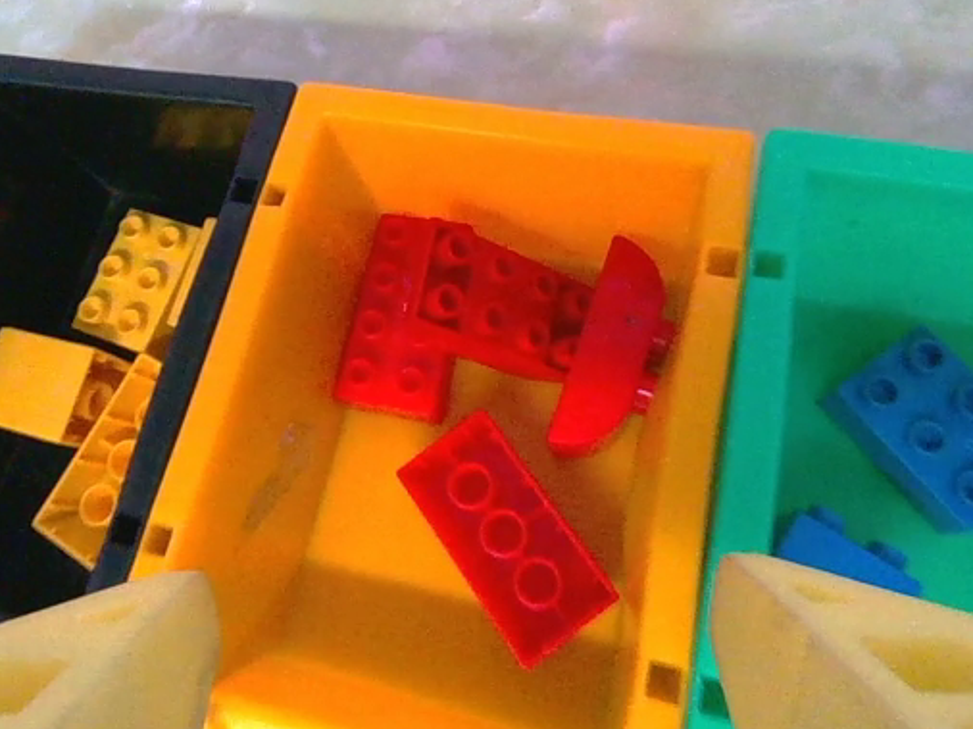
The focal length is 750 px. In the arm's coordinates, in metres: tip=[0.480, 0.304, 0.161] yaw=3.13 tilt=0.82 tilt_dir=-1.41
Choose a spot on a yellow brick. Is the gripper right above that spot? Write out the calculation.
Yellow brick: pixel (124, 304)
Where the gripper would land: (547, 597)
Gap right in the picture ≈ -0.139 m
Gap up in the picture ≈ 0.098 m
Picture right, in the arm's axes = (cos(yaw), sin(yaw)) = (cos(3.13), sin(3.13)) = (-1.000, 0.012)
Picture up, in the arm's axes = (-sin(yaw), cos(yaw)) = (-0.012, -1.000)
Move = gap right * picture right + gap up * picture up = -0.139 * (-1.000, 0.012) + 0.098 * (-0.012, -1.000) = (0.138, -0.100) m
Goal = tip + move = (0.480, 0.304) + (0.138, -0.100) = (0.618, 0.204) m
Length of the move = sqrt(0.138^2 + (-0.100)^2) = 0.170 m
Lined up (within 0.02 m)? 0.170 >= 0.02, so no
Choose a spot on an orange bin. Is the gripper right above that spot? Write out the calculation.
Orange bin: pixel (362, 651)
Where the gripper would land: (547, 597)
Gap right in the picture ≈ -0.059 m
Gap up in the picture ≈ -0.014 m
Picture right, in the arm's axes = (cos(yaw), sin(yaw)) = (cos(3.13), sin(3.13)) = (-1.000, 0.012)
Picture up, in the arm's axes = (-sin(yaw), cos(yaw)) = (-0.012, -1.000)
Move = gap right * picture right + gap up * picture up = -0.059 * (-1.000, 0.012) + (-0.014) * (-0.012, -1.000) = (0.059, 0.013) m
Goal = tip + move = (0.480, 0.304) + (0.059, 0.013) = (0.539, 0.317) m
Length of the move = sqrt(0.059^2 + 0.013^2) = 0.060 m
Lined up (within 0.02 m)? 0.060 >= 0.02, so no
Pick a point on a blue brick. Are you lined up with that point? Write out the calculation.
Blue brick: pixel (939, 433)
Where the gripper would land: (547, 597)
Gap right in the picture ≈ 0.107 m
Gap up in the picture ≈ 0.037 m
Picture right, in the arm's axes = (cos(yaw), sin(yaw)) = (cos(3.13), sin(3.13)) = (-1.000, 0.012)
Picture up, in the arm's axes = (-sin(yaw), cos(yaw)) = (-0.012, -1.000)
Move = gap right * picture right + gap up * picture up = 0.107 * (-1.000, 0.012) + 0.037 * (-0.012, -1.000) = (-0.107, -0.036) m
Goal = tip + move = (0.480, 0.304) + (-0.107, -0.036) = (0.373, 0.268) m
Length of the move = sqrt((-0.107)^2 + (-0.036)^2) = 0.113 m
Lined up (within 0.02 m)? 0.113 >= 0.02, so no
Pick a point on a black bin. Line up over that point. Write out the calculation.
Black bin: pixel (25, 168)
Where the gripper would land: (547, 597)
Gap right in the picture ≈ -0.166 m
Gap up in the picture ≈ 0.141 m
Picture right, in the arm's axes = (cos(yaw), sin(yaw)) = (cos(3.13), sin(3.13)) = (-1.000, 0.012)
Picture up, in the arm's axes = (-sin(yaw), cos(yaw)) = (-0.012, -1.000)
Move = gap right * picture right + gap up * picture up = -0.166 * (-1.000, 0.012) + 0.141 * (-0.012, -1.000) = (0.164, -0.143) m
Goal = tip + move = (0.480, 0.304) + (0.164, -0.143) = (0.644, 0.161) m
Length of the move = sqrt(0.164^2 + (-0.143)^2) = 0.218 m
Lined up to begin with (within 0.02 m)? 0.218 >= 0.02, so no
